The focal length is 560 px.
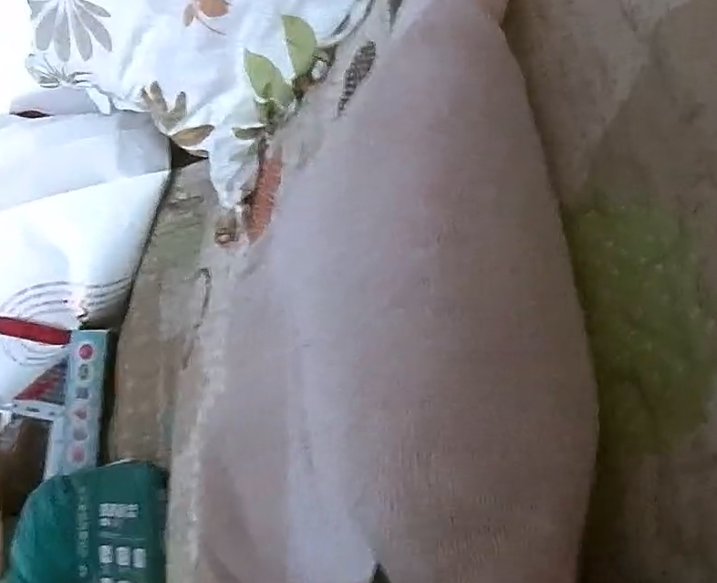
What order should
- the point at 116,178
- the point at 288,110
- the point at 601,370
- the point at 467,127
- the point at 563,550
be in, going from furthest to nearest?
the point at 116,178
the point at 288,110
the point at 467,127
the point at 601,370
the point at 563,550

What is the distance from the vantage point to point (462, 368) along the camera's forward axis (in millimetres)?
106

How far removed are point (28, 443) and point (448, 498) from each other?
114.0 cm

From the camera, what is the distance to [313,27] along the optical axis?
38.8cm

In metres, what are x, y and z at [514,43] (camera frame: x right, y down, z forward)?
(0.049, -0.088, 0.176)

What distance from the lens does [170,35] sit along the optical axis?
17.15 inches

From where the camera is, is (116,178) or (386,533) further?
(116,178)

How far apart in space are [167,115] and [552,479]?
0.525 metres

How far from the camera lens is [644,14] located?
4.96 inches

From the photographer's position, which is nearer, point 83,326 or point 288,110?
point 288,110

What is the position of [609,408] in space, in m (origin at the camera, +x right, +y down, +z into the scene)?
(0.053, 0.024, 0.107)

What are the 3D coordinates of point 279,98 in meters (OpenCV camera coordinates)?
(-0.070, -0.161, 0.446)

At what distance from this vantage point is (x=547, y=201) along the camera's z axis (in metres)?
0.126

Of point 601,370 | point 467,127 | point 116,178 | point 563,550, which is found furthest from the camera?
point 116,178

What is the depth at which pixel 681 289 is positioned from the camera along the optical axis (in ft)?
0.324

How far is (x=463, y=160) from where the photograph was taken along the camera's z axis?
5.07 inches

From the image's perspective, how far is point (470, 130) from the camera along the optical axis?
13.3 centimetres

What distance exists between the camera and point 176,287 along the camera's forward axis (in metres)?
0.728

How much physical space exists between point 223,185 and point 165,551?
0.382 meters

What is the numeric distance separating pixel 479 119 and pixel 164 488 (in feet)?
1.867

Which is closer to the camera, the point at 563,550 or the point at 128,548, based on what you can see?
the point at 563,550

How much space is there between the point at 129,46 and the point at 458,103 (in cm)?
46.4

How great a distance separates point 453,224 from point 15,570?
857mm
